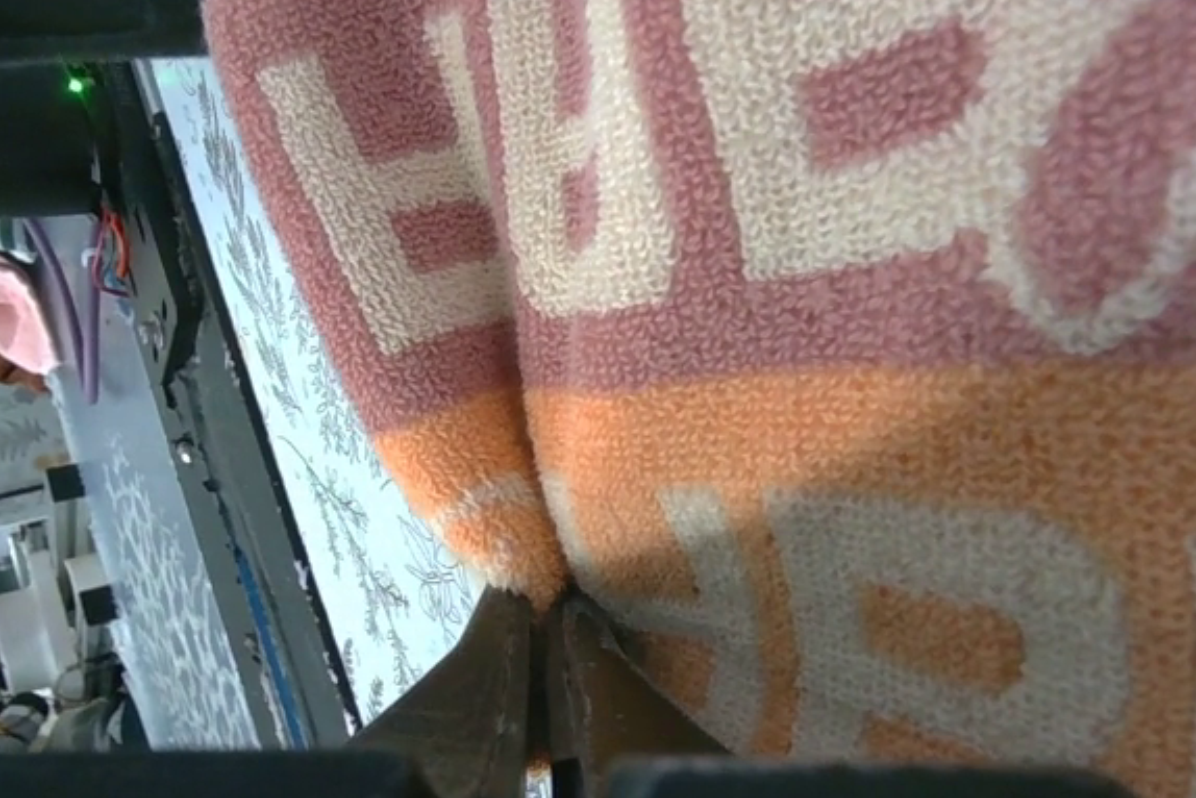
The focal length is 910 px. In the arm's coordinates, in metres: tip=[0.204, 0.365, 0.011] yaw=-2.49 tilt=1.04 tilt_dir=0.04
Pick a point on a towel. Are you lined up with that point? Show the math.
Towel: pixel (863, 286)
Going straight down, the gripper lands at: (544, 584)
Error right in the image ≈ 0.059 m
Error up in the image ≈ 0.057 m
Image right, in the arm's axes = (cos(yaw), sin(yaw)) = (cos(-2.49), sin(-2.49)) = (-0.795, -0.606)
Image up, in the arm's axes = (-sin(yaw), cos(yaw)) = (0.606, -0.795)
Move = error right * image right + error up * image up = 0.059 * (-0.795, -0.606) + 0.057 * (0.606, -0.795) = (-0.012, -0.081) m
Target = tip + move = (0.204, 0.365) + (-0.012, -0.081) = (0.192, 0.284) m
Distance to move = sqrt((-0.012)^2 + (-0.081)^2) = 0.082 m
Lined up (within 0.02 m)? 0.082 >= 0.02, so no
